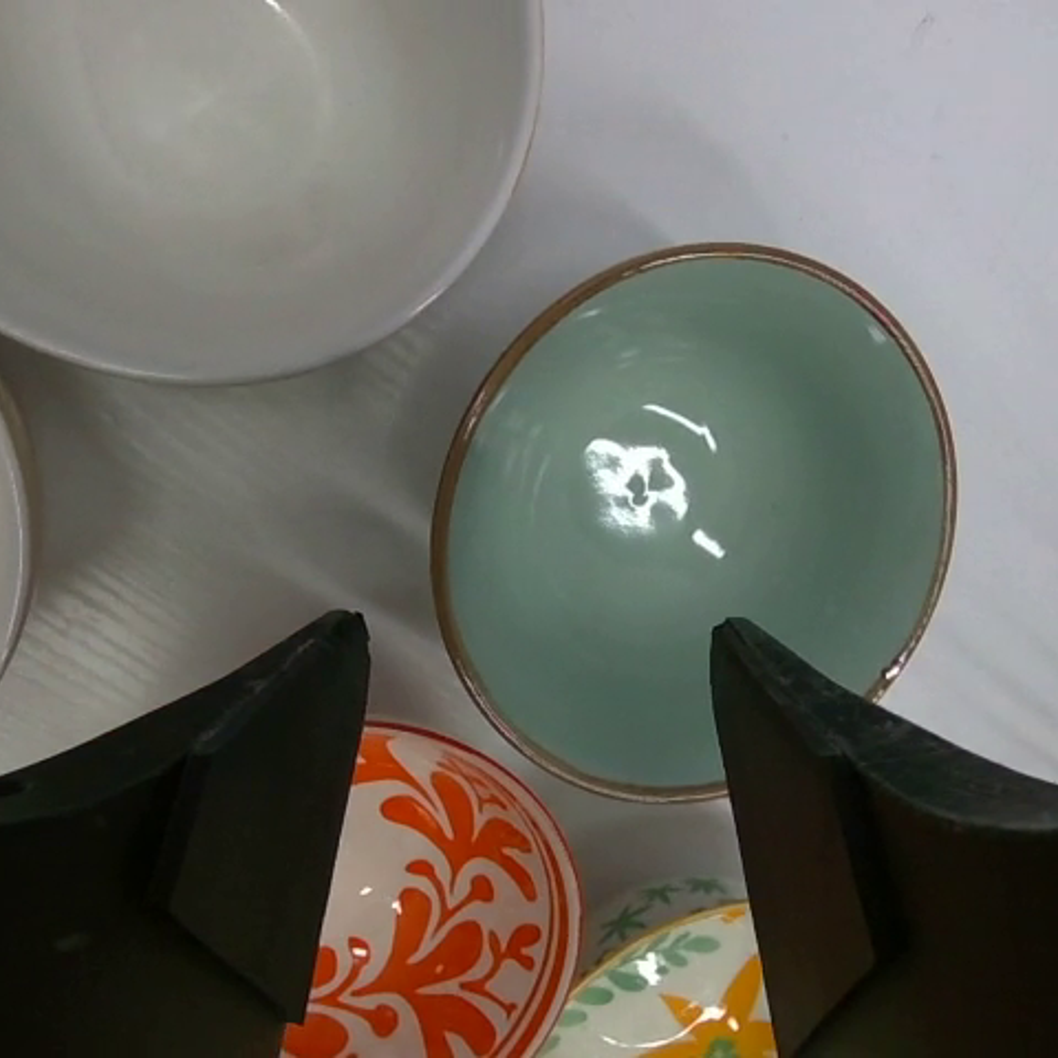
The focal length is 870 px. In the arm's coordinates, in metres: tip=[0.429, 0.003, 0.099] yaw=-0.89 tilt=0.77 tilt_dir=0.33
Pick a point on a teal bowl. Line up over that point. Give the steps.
Teal bowl: pixel (708, 441)
Going straight down, the gripper lands at: (490, 585)
Gap right in the image ≈ 0.062 m
Gap up in the image ≈ 0.028 m
Image right, in the arm's axes = (cos(yaw), sin(yaw)) = (cos(-0.89), sin(-0.89)) = (0.629, -0.777)
Image up, in the arm's axes = (-sin(yaw), cos(yaw)) = (0.777, 0.629)
Move = gap right × image right + gap up × image up = 0.062 × (0.629, -0.777) + 0.028 × (0.777, 0.629) = (0.061, -0.031) m
Goal = tip + move = (0.429, 0.003) + (0.061, -0.031) = (0.490, -0.028) m
Distance to move = √(0.061² + (-0.031)²) = 0.068 m
Lined up before moving (within 0.02 m)? 0.068 ≥ 0.02, so no
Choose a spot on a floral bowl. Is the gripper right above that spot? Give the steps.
Floral bowl: pixel (452, 926)
Going straight down, the gripper lands at: (490, 585)
Gap right in the image ≈ -0.009 m
Gap up in the image ≈ -0.095 m
Image right, in the arm's axes = (cos(yaw), sin(yaw)) = (cos(-0.89), sin(-0.89)) = (0.629, -0.777)
Image up, in the arm's axes = (-sin(yaw), cos(yaw)) = (0.777, 0.629)
Move = gap right × image right + gap up × image up = -0.009 × (0.629, -0.777) + (-0.095) × (0.777, 0.629) = (-0.079, -0.053) m
Goal = tip + move = (0.429, 0.003) + (-0.079, -0.053) = (0.350, -0.050) m
Distance to move = √((-0.079)² + (-0.053)²) = 0.095 m
Lined up (within 0.02 m)? 0.095 ≥ 0.02, so no
